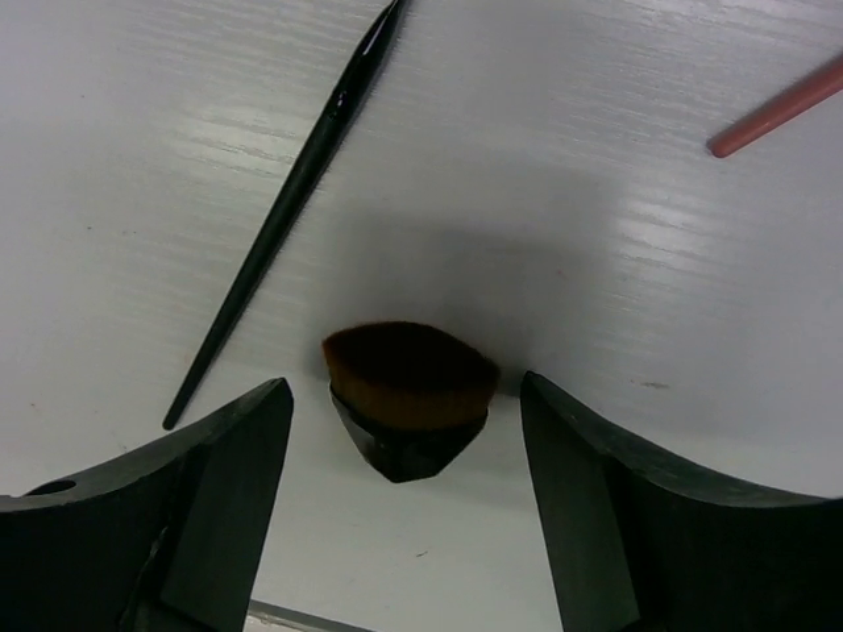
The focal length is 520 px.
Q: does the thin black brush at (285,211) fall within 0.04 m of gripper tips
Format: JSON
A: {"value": false}
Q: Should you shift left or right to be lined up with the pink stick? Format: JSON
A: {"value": "right"}
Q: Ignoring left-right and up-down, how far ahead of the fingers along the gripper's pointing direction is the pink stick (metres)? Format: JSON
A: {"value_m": 0.019}
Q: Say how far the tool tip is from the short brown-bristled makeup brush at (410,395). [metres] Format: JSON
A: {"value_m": 0.013}
